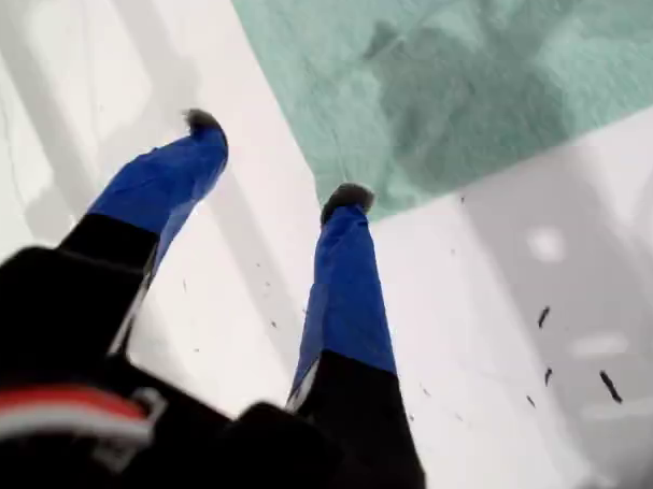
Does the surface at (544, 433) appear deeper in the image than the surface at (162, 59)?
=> no
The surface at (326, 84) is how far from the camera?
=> It's 28.8 centimeters away.
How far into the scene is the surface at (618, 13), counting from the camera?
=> That's 20.8 centimeters.
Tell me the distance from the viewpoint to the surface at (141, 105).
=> It's roughly 36.8 centimeters from the lens.
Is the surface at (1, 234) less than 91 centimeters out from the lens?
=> yes
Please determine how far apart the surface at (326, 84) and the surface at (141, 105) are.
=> About 15.1 centimeters, straight-line.
